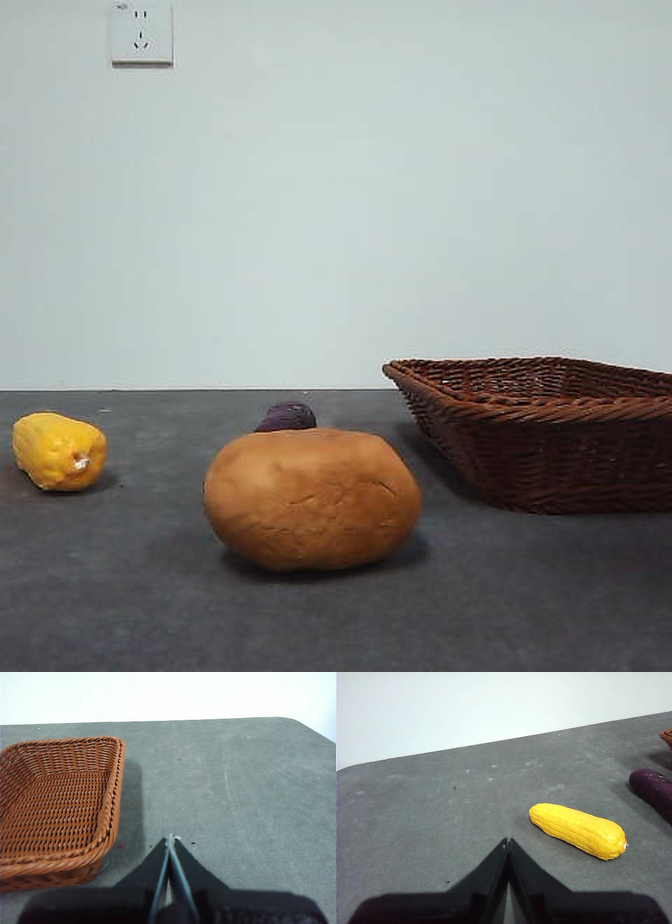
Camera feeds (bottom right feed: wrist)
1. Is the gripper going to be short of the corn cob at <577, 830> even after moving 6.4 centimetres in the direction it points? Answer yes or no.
yes
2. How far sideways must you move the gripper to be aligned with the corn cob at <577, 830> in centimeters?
8.3 centimetres to the right
